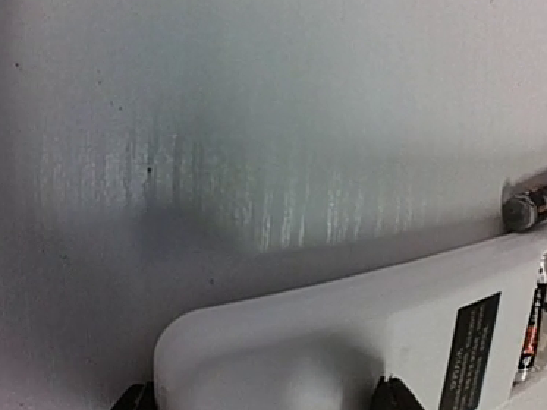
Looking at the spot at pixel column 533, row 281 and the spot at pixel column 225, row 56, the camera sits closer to the spot at pixel column 225, row 56.
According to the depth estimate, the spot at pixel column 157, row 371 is 3 inches from the camera.
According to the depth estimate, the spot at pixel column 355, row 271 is 5 inches from the camera.
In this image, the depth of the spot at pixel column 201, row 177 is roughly 4 inches.
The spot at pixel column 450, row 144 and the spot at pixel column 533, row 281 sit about 2 inches from each other.
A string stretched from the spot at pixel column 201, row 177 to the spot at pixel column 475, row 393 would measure 4 inches.
